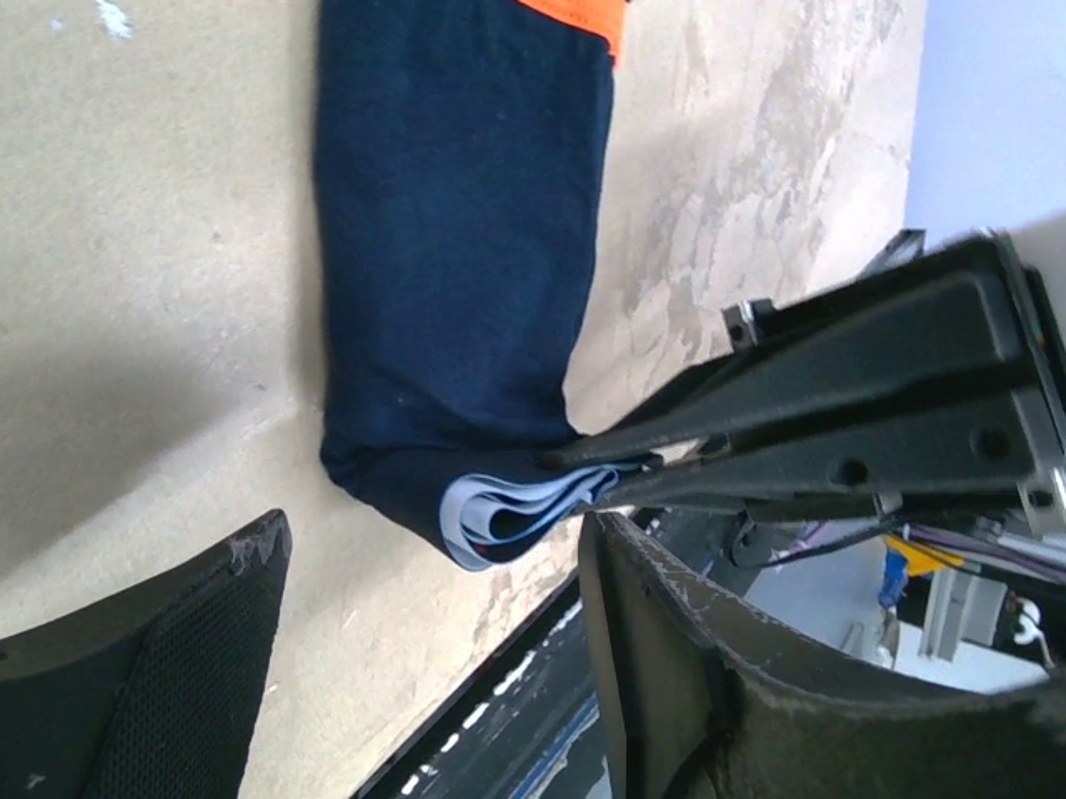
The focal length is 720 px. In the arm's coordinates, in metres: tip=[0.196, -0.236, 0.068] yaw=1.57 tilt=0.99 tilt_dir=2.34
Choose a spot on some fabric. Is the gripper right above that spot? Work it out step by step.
Fabric: at (463, 82)
Going straight down, the gripper lands at: (281, 466)
Offset right in the picture ≈ 0.054 m
Offset up in the picture ≈ 0.101 m
Picture right, in the arm's axes = (cos(yaw), sin(yaw)) = (cos(1.57), sin(1.57)) = (0.001, 1.000)
Picture up, in the arm's axes = (-sin(yaw), cos(yaw)) = (-1.000, 0.001)
Move = offset right * picture right + offset up * picture up = 0.054 * (0.001, 1.000) + 0.101 * (-1.000, 0.001) = (-0.101, 0.054) m
New position = tip + move = (0.196, -0.236) + (-0.101, 0.054) = (0.095, -0.182) m
Distance to move = sqrt((-0.101)^2 + 0.054^2) = 0.115 m
Lined up (within 0.02 m)? 0.115 >= 0.02, so no
